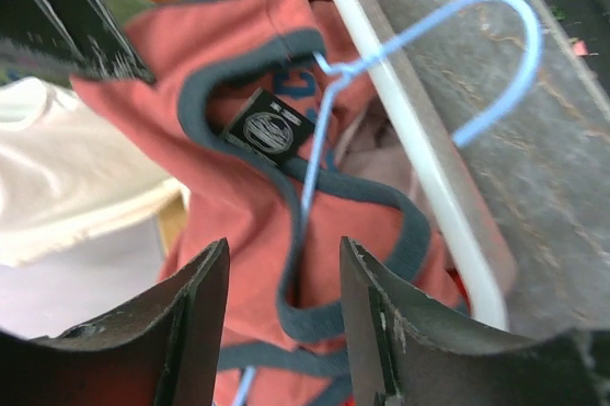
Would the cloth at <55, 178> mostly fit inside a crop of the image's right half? no
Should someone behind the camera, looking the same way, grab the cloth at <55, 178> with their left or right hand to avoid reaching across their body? left
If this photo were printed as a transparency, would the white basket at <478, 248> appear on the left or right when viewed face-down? left
